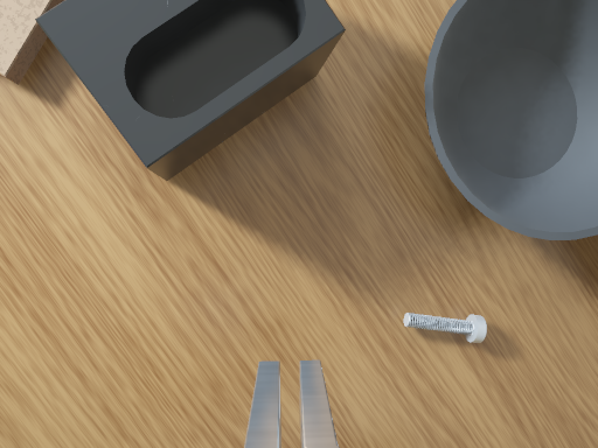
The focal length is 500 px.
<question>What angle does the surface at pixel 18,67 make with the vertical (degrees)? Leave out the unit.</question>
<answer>1</answer>
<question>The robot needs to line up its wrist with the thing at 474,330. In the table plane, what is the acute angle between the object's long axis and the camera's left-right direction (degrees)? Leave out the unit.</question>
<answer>9</answer>
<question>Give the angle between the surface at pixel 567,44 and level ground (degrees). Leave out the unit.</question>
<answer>41</answer>
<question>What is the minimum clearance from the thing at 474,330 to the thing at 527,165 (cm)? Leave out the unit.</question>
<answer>4.1</answer>
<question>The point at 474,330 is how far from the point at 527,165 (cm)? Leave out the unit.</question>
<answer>7.3</answer>
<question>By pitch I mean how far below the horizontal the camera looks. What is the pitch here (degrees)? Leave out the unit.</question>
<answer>82</answer>
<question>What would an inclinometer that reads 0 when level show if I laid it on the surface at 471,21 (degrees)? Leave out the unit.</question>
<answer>55</answer>
